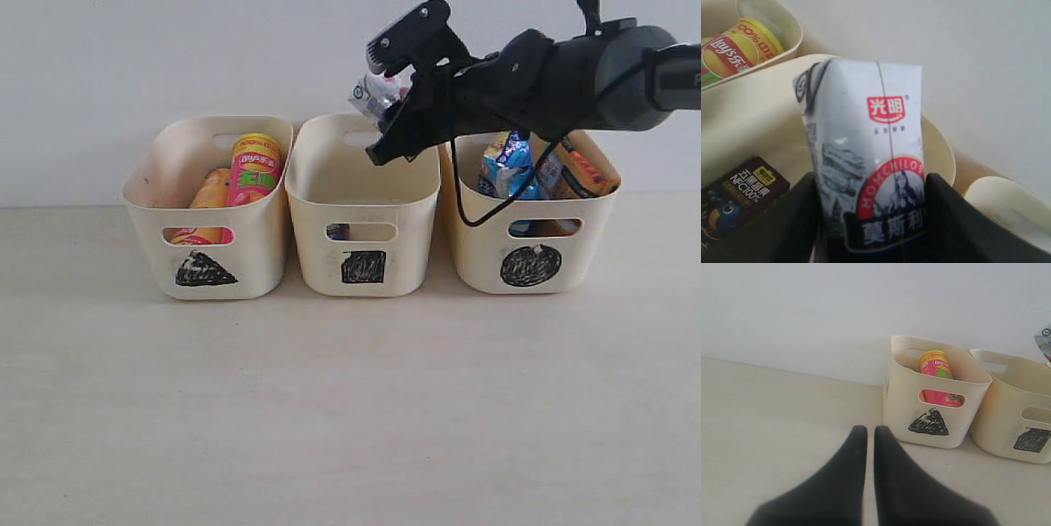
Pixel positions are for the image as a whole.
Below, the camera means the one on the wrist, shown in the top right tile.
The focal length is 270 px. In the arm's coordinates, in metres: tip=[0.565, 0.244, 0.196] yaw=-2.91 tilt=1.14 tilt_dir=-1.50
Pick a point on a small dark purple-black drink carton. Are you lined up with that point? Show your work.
Small dark purple-black drink carton: pixel (739, 195)
Where the gripper would land if lowered vertically: (874, 191)
Offset right in the image: about -0.075 m
Offset up in the image: about 0.066 m
Image right, in the arm's axes = (cos(yaw), sin(yaw)) = (cos(-2.91), sin(-2.91)) = (-0.973, -0.230)
Image up, in the arm's axes = (-sin(yaw), cos(yaw)) = (0.230, -0.973)
Move = offset right * image right + offset up * image up = -0.075 * (-0.973, -0.230) + 0.066 * (0.230, -0.973) = (0.088, -0.047) m
New position = tip + move = (0.565, 0.244) + (0.088, -0.047) = (0.653, 0.197) m
Length of the move = sqrt(0.088^2 + (-0.047)^2) = 0.100 m
Lined up (within 0.02 m)? 0.100 >= 0.02, so no
